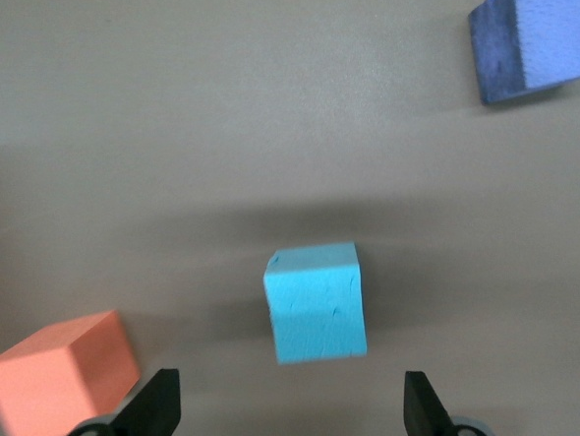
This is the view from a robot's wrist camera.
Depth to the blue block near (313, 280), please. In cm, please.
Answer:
Approximately 22.9 centimetres.
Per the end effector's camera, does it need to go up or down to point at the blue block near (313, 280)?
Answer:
Needs to go up.
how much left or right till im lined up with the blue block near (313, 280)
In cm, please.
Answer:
My estimate is 0.7 centimetres to the right.
